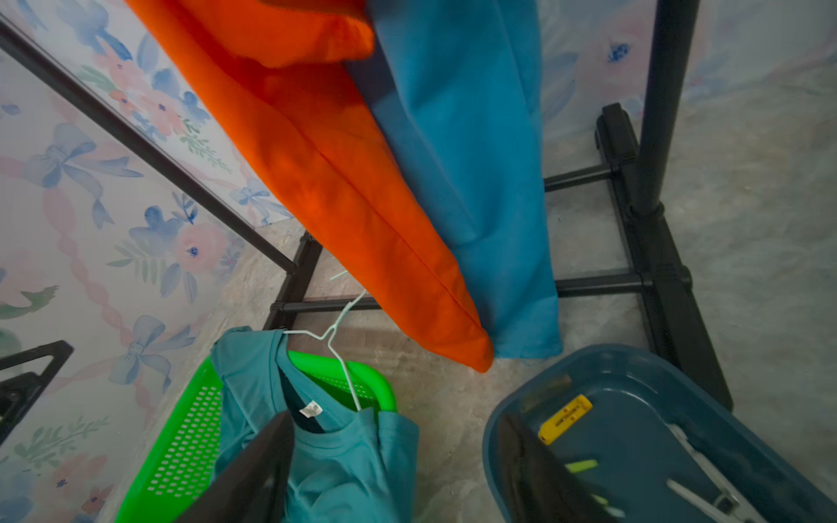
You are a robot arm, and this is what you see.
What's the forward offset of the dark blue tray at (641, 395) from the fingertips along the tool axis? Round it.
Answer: 12 centimeters.
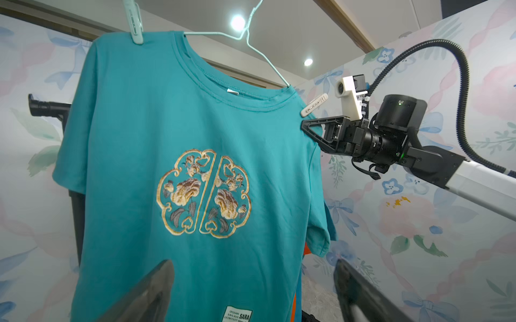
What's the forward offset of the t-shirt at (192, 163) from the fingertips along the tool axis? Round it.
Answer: 19 centimeters.
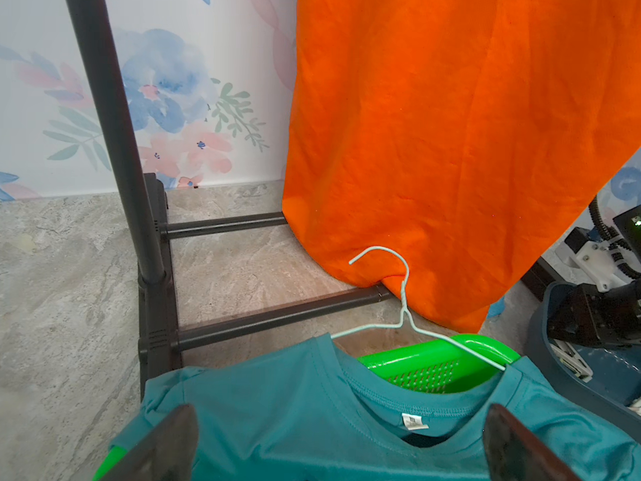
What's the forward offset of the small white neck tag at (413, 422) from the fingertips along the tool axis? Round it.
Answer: 13 centimeters.
